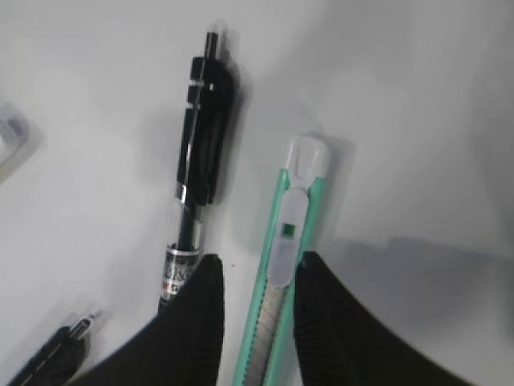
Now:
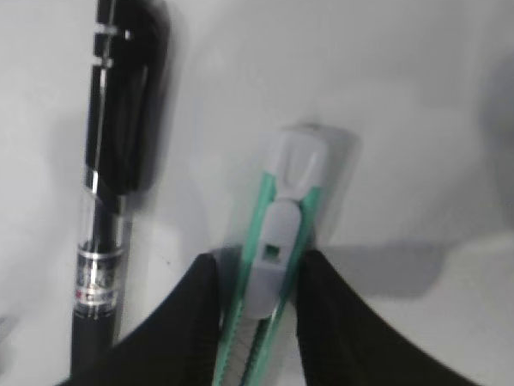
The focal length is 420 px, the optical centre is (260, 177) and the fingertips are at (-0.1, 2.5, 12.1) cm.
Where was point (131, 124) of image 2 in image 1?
[211, 151]
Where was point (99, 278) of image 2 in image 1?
[182, 271]
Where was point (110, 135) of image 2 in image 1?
[196, 159]
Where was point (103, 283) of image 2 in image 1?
[185, 275]
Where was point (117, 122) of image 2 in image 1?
[202, 150]
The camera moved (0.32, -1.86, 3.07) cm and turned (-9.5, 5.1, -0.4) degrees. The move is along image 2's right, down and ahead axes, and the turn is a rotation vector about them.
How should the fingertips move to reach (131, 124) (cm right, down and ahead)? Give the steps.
Match in image 1: (211, 151)
Lens distortion: small
Corrected for the turn = (211, 151) rotated by (9.5, -5.1, 0.4) degrees = (171, 78)
Parallax in y = 78 - 124 = -46 px
Pixels from centre = 78 - 177 = -99 px
Depth = (focal length × move down - pixels from centre × move ahead) / parallax = (420 × (-1.86) - (-99) × 3.07) / (-46) = (-781.2 - (-303.93)) / (-46) = -477.27 / (-46) = 10.4 cm
Right of the camera = (x - centre x) × depth / focal length = (131 - 260) × 10.4 / 420 = -3.2 cm
Down from the camera = (y - centre y) × depth / focal length = (124 - 177) × 10.4 / 420 = -1.3 cm
Offset = (right, down, depth) - fingertips = (-3.2, -1.3, 10.4) - (-0.1, 2.5, 12.1) = (-3.1, -3.8, -1.7) cm
If I closed now, would that point be between the fingertips? no
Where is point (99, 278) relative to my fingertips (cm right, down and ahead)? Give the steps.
Match in image 1: (182, 271)
Lens distortion: small
Corrected for the turn = (182, 271) rotated by (9.5, -5.1, 0.4) degrees = (144, 200)
Parallax in y = 200 - 278 = -78 px
Pixels from centre = 200 - 177 = 23 px
Depth = (focal length × move down - pixels from centre × move ahead) / parallax = (420 × (-1.86) - 23 × 3.07) / (-78) = (-781.2 - 70.61) / (-78) = -851.81 / (-78) = 10.9 cm
Right of the camera = (x - centre x) × depth / focal length = (99 - 260) × 10.9 / 420 = -4.2 cm
Down from the camera = (y - centre y) × depth / focal length = (278 - 177) × 10.9 / 420 = 2.6 cm
Offset = (right, down, depth) - fingertips = (-4.2, 2.6, 10.9) - (-0.1, 2.5, 12.1) = (-4.1, 0.1, -1.2) cm
If I closed now, would that point be between the fingertips? maybe
